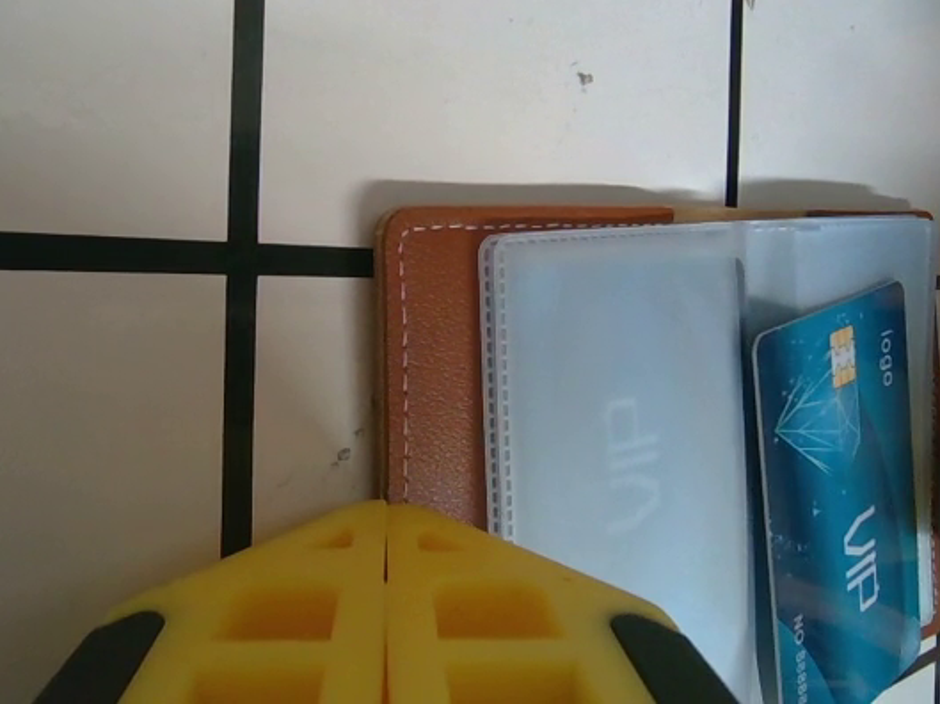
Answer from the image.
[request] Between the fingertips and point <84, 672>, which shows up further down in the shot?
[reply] point <84, 672>
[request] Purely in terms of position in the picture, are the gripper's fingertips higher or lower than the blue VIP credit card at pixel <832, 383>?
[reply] lower
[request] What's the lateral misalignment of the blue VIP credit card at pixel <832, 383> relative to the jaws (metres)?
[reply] right: 0.083 metres
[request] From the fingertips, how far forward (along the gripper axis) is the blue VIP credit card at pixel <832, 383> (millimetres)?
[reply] 40 millimetres
